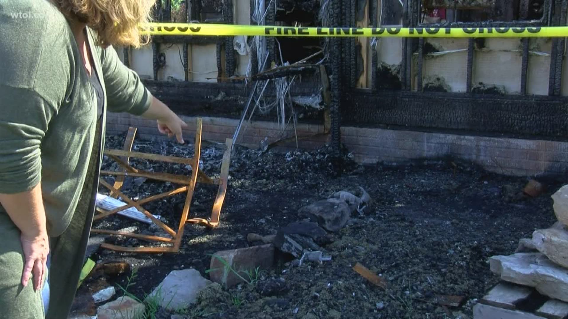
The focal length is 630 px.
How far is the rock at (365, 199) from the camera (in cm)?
553.1
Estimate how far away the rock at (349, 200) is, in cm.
546.9
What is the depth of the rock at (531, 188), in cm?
584.0
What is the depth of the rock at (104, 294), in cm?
416.4
